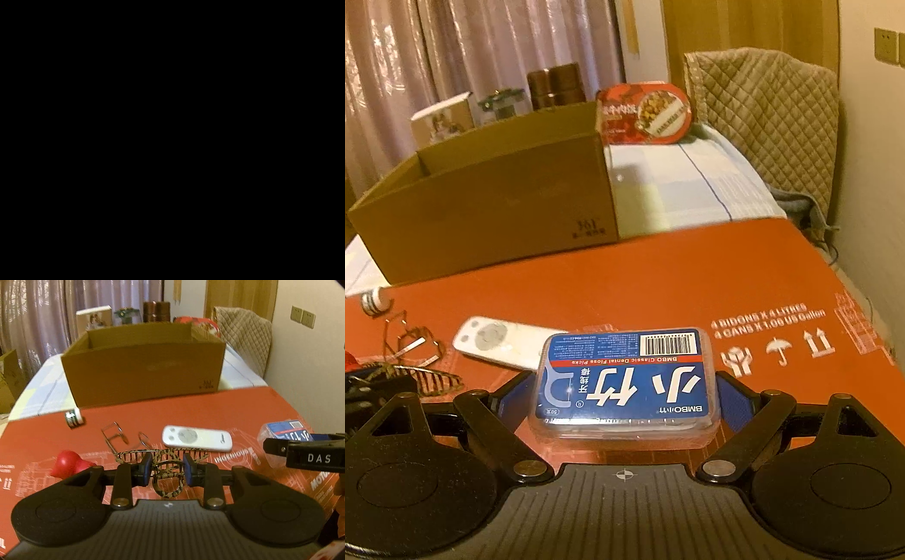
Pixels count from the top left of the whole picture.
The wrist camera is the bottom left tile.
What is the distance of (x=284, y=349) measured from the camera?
2.342 ft

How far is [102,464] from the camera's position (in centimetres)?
22.7

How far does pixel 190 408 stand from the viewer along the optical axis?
0.334 metres

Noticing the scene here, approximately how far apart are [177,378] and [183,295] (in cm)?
82.7

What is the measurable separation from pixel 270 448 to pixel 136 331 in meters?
0.449

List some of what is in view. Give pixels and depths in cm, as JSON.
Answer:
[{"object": "table", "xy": [247, 409], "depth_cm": 33.8}]

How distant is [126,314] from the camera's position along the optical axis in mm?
486

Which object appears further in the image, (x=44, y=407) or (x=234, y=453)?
(x=44, y=407)

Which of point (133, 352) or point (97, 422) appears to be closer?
point (133, 352)

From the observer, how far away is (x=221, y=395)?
373 millimetres

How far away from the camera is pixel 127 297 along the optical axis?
1.077 metres

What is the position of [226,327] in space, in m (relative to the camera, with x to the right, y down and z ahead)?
(0.281, -0.435, 0.653)

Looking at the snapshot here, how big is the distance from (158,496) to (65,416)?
0.225m

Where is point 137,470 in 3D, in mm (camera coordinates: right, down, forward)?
(-21, 36, 103)

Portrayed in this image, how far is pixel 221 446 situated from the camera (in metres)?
0.243

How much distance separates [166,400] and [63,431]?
230 millimetres

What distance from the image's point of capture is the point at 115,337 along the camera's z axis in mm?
419

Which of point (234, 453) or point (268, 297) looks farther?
point (268, 297)
